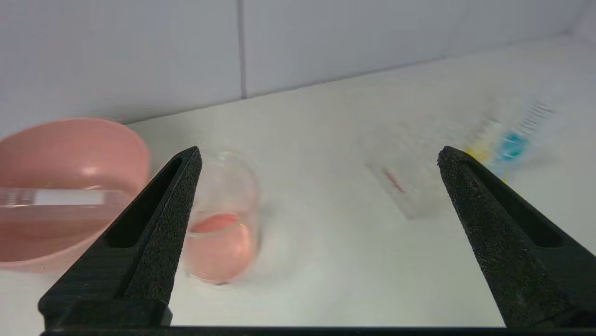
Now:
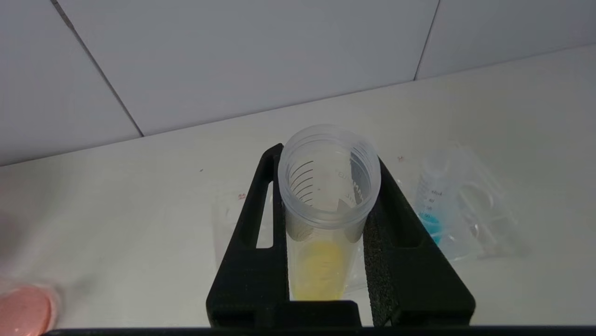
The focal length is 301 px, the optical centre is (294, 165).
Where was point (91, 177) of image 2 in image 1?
[215, 130]
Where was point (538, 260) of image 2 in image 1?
[565, 159]
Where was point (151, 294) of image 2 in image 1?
[323, 208]
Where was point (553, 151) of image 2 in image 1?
[547, 96]
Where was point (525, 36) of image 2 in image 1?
[512, 20]
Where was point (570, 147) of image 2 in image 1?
[555, 94]
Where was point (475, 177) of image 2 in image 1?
[508, 114]
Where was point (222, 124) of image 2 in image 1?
[311, 86]
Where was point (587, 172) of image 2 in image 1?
[570, 108]
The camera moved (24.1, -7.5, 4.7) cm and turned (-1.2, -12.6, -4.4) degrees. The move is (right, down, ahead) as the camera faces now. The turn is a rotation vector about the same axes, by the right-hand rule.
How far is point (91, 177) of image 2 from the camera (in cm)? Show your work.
In image 1: (215, 130)
Lens distortion: small
Without the rotation = (215, 130) rotated by (1.2, 12.6, 4.4) degrees = (286, 121)
Shift in x = 286 - 91 = 195 px
Pixels from centre = 286 - 294 = -8 px
Depth = (focal length * move right - pixels from centre * move ahead) / shift = (301 * 24.1 - (-8) * 4.7) / 195 = (7254.1 - (-37.6)) / 195 = 7291.7 / 195 = 37.4 cm
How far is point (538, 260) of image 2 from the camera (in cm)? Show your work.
In image 1: (565, 159)
Lens distortion: small
Without the rotation = (565, 159) rotated by (1.2, 12.6, 4.4) degrees = (717, 180)
Shift in x = 717 - 538 = 179 px
Pixels from centre = 717 - 294 = 423 px
Depth = (focal length * move right - pixels from centre * move ahead) / shift = (301 * 24.1 - 423 * 4.7) / 179 = (7254.1 - 1988.1) / 179 = 5266 / 179 = 29.4 cm
